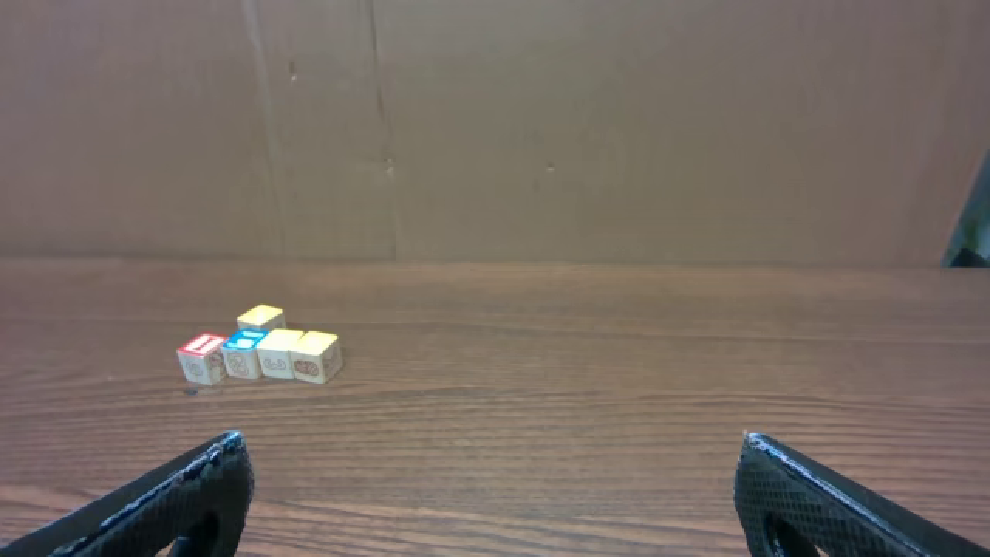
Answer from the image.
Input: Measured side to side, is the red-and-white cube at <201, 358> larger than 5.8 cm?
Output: no
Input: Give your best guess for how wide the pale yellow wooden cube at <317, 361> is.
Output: 4.0 cm
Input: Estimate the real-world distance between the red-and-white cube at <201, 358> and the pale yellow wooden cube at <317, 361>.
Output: 9.7 cm
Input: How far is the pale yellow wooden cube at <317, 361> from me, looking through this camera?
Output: 41.0 cm
